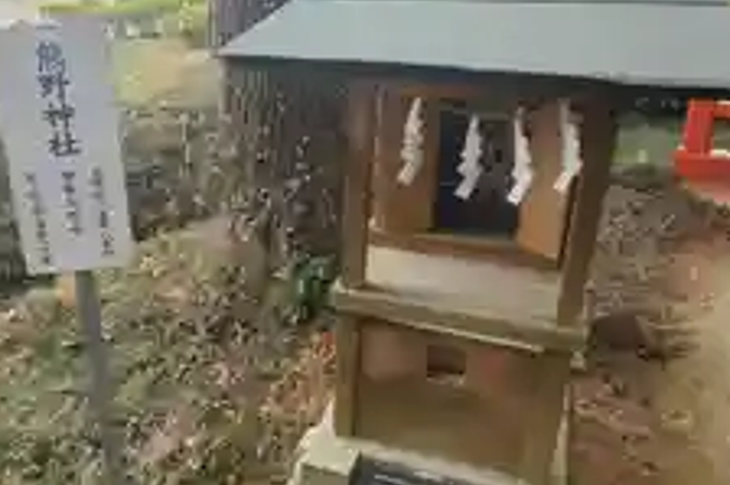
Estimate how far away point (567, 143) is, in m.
1.77
